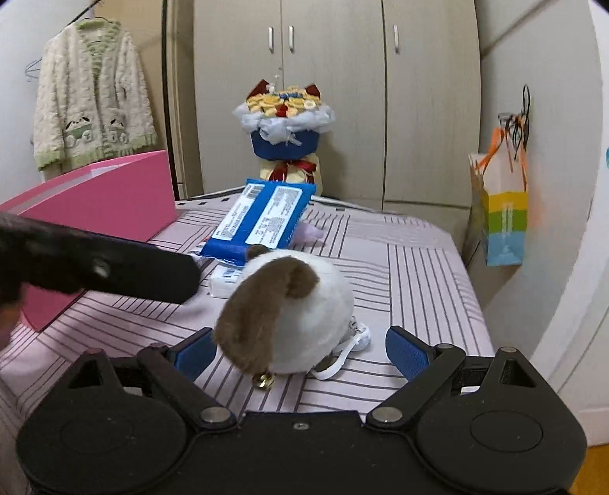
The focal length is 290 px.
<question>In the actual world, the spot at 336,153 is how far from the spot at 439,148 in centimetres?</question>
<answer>That's roughly 37.0 centimetres.</answer>
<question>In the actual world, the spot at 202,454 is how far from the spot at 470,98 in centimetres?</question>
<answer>That's roughly 112.0 centimetres.</answer>
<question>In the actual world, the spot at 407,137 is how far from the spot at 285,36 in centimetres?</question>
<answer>That's roughly 56.0 centimetres.</answer>
